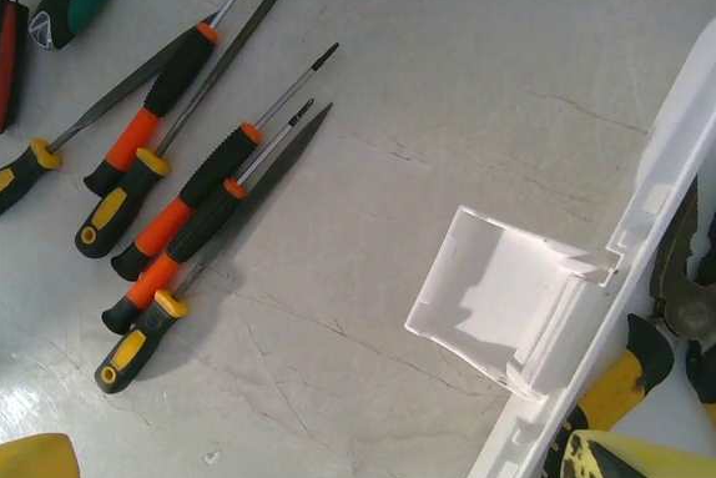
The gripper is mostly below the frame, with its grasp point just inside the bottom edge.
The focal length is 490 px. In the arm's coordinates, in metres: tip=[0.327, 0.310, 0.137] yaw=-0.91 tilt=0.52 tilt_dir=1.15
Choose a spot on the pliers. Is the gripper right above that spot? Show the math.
Pliers: at (684, 310)
Where the gripper would land: (392, 352)
Offset right in the picture ≈ 0.104 m
Offset up in the picture ≈ 0.020 m
Picture right, in the arm's axes = (cos(yaw), sin(yaw)) = (cos(-0.91), sin(-0.91)) = (0.614, -0.790)
Picture up, in the arm's axes = (-sin(yaw), cos(yaw)) = (0.790, 0.614)
Move = offset right · picture right + offset up · picture up = 0.104 · (0.614, -0.790) + 0.020 · (0.790, 0.614) = (0.080, -0.070) m
Goal = tip + move = (0.327, 0.310) + (0.080, -0.070) = (0.407, 0.240) m
Distance to move = √(0.080² + (-0.070)²) = 0.106 m
Lined up (within 0.02 m)? 0.106 ≥ 0.02, so no
